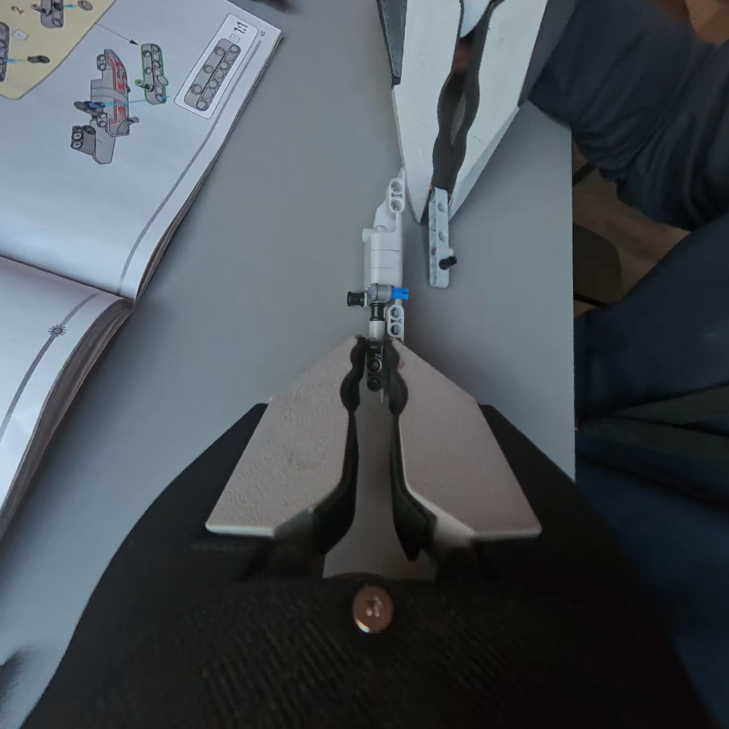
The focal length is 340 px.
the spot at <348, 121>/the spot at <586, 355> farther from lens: the spot at <586, 355>
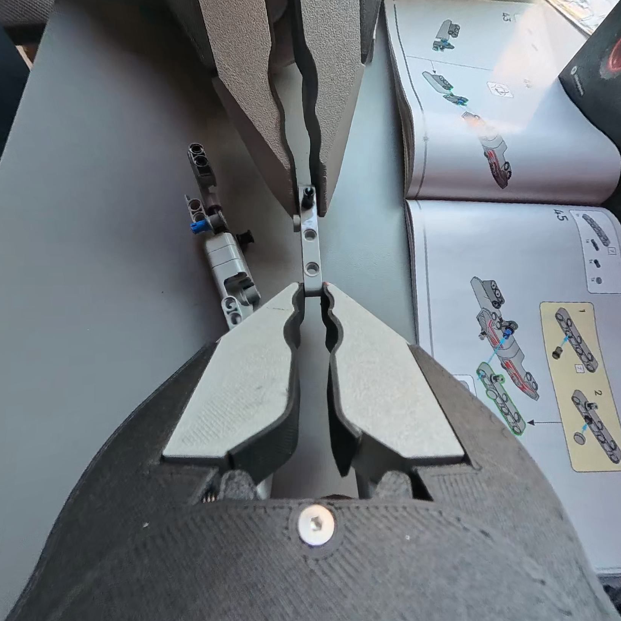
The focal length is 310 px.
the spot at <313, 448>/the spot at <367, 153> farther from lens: the spot at <367, 153>
